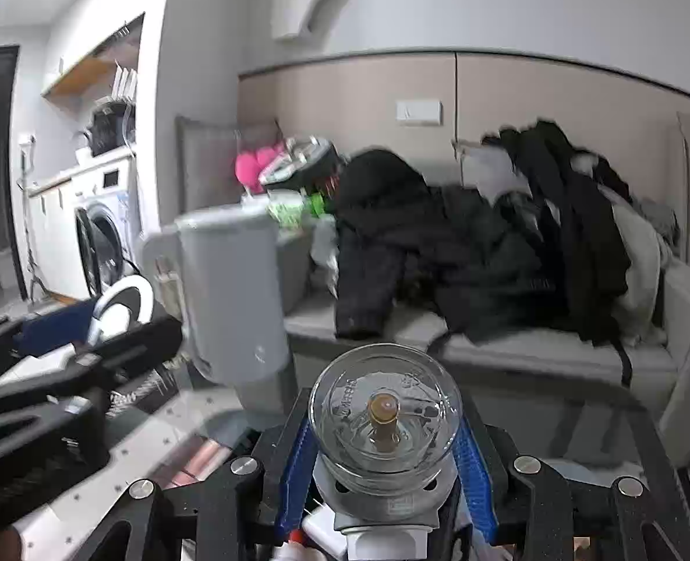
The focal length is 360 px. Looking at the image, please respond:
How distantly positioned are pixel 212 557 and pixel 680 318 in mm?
957

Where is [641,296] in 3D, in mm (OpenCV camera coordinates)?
(701, 22, 636)

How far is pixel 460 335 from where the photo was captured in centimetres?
74.3

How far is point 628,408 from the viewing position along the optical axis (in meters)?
0.347

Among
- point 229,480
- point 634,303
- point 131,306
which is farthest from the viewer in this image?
point 634,303

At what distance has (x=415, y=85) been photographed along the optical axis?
1261mm

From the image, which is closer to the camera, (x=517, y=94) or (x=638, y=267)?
(x=638, y=267)

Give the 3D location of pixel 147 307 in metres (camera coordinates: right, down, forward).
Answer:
(-0.083, 0.009, 0.132)

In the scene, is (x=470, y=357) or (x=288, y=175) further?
(x=288, y=175)

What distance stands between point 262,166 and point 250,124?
0.385 metres

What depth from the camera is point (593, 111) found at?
999 mm

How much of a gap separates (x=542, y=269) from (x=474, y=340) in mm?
233

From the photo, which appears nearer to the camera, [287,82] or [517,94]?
[517,94]

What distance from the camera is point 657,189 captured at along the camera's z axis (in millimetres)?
952

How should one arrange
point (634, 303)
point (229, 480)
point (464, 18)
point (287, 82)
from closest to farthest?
point (229, 480), point (634, 303), point (464, 18), point (287, 82)

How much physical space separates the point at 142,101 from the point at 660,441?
1.744 metres

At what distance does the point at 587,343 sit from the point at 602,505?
0.793m

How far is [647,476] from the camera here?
0.233 m

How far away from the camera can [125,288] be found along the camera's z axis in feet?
0.480

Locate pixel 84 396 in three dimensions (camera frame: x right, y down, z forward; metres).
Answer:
(-0.077, 0.031, 0.079)

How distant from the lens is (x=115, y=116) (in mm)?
1363

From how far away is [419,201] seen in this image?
3.462ft

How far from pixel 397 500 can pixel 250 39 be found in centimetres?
197.4
